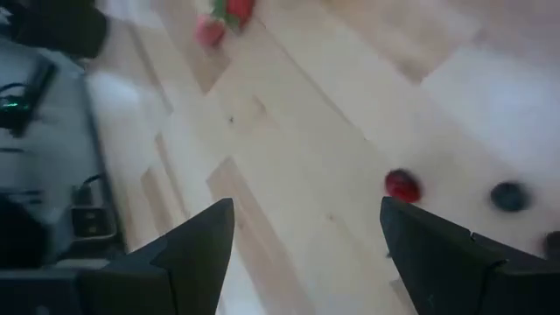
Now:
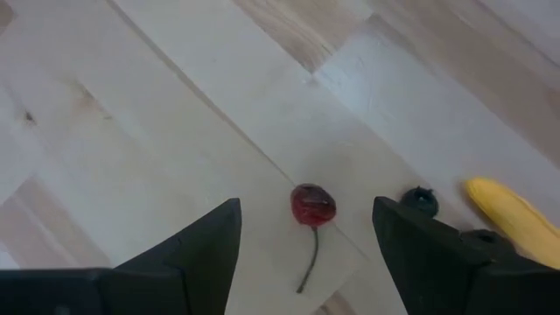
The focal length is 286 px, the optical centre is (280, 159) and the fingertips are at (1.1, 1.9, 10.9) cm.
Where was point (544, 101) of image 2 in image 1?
out of view
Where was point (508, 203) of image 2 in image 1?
out of view
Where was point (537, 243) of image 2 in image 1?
out of view
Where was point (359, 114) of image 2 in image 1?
[456, 114]
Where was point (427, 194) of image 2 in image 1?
[517, 188]
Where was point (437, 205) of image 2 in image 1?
[526, 198]
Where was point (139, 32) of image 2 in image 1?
[297, 65]
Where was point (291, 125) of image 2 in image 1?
[398, 125]
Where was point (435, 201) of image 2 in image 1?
[524, 195]
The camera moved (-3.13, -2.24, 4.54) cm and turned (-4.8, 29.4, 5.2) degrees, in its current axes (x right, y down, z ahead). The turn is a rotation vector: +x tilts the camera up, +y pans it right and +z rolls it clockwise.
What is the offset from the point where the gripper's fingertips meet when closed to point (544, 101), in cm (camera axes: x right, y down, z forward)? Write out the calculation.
Same point in image 1: out of view, so can't triangulate
Estimated depth ≈ 12.7 cm
Right of the camera ≈ 11.9 cm
Down from the camera ≈ -2.6 cm
From the fingertips = (right, down, depth) - fingertips = (11.9, -2.6, 12.7) - (1.1, 1.9, 10.9) = (10.8, -4.5, 1.8) cm
Between the fingers? no
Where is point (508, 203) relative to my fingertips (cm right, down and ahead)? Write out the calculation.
Same point in image 1: out of view, so can't triangulate
Estimated depth ≈ 11.8 cm
Right of the camera = (x - centre x) · depth / focal length = (508 - 280) · 11.8 / 286 = 9.4 cm
Down from the camera = (y - centre y) · depth / focal length = (203 - 159) · 11.8 / 286 = 1.8 cm
From the fingertips = (right, down, depth) - fingertips = (9.4, 1.8, 11.8) - (1.1, 1.9, 10.9) = (8.3, -0.1, 0.9) cm
Between the fingers? no
